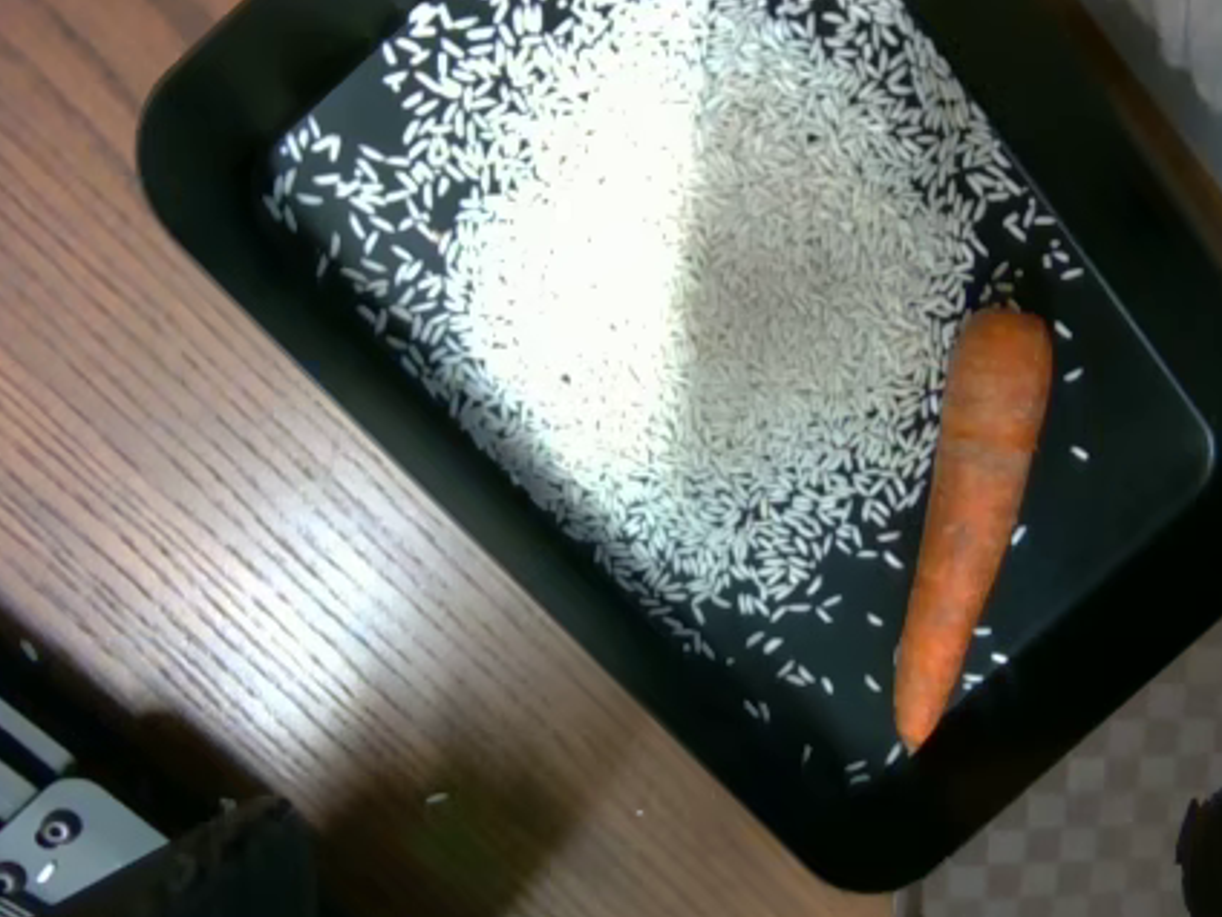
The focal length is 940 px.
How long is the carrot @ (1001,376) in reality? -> Taking its longest dimension, the carrot @ (1001,376) measures about 13.1 cm.
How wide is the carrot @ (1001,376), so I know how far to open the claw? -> The carrot @ (1001,376) is approximately 2.3 cm in width.
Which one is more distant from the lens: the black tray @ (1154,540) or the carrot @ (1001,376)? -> As for the black tray @ (1154,540) and the carrot @ (1001,376), the farther away is the black tray.
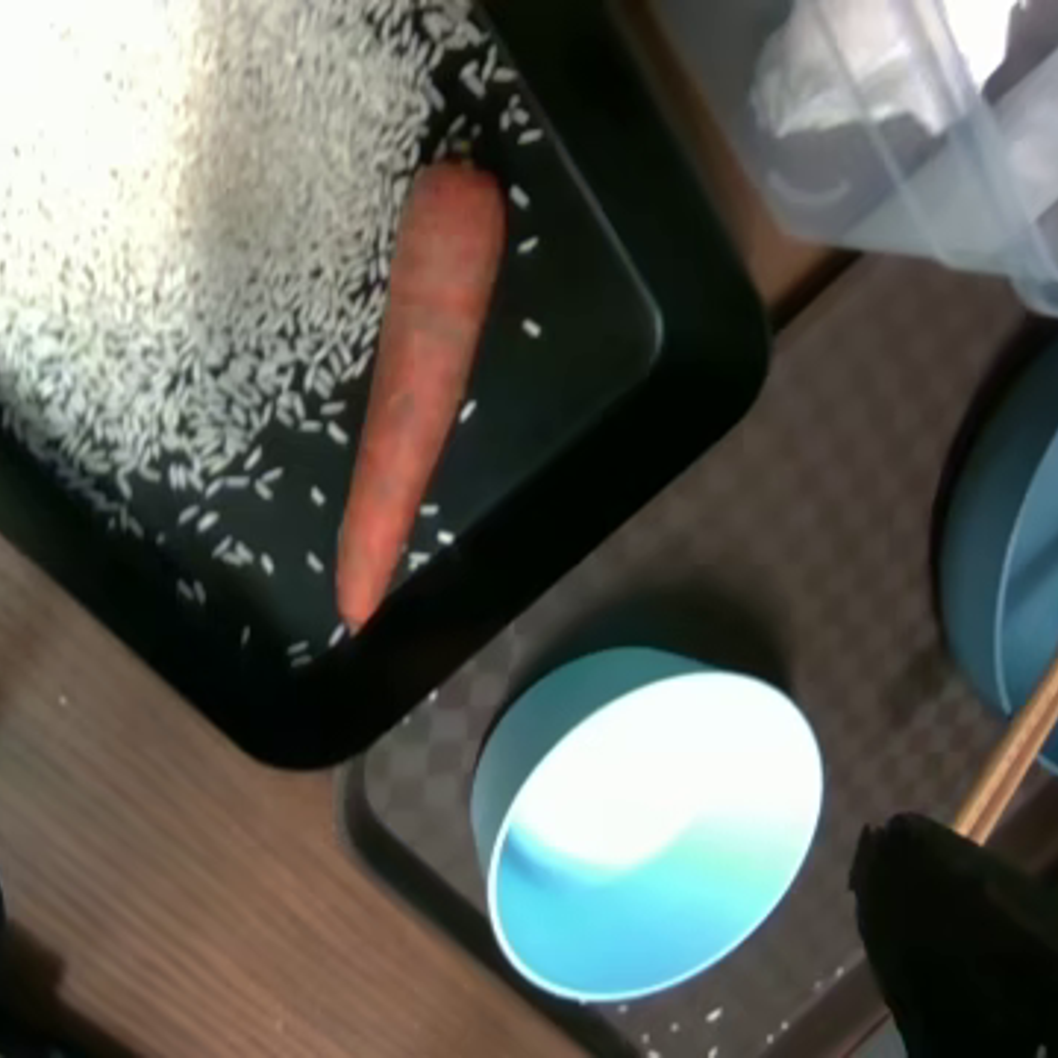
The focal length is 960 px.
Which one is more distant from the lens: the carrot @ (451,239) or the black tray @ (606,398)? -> As for the carrot @ (451,239) and the black tray @ (606,398), the farther away is the black tray.
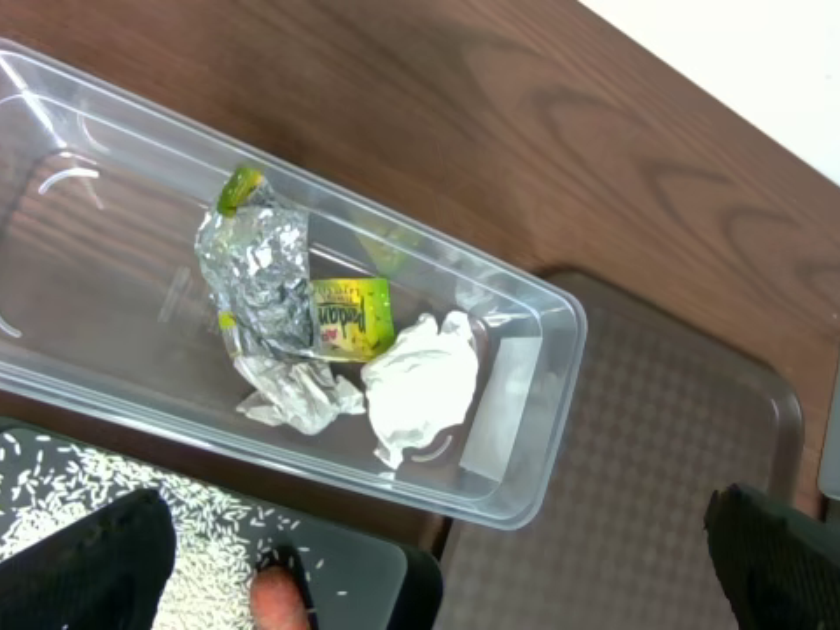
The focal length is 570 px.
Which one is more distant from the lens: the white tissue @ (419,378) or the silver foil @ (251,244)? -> As for the white tissue @ (419,378) and the silver foil @ (251,244), the farther away is the white tissue.
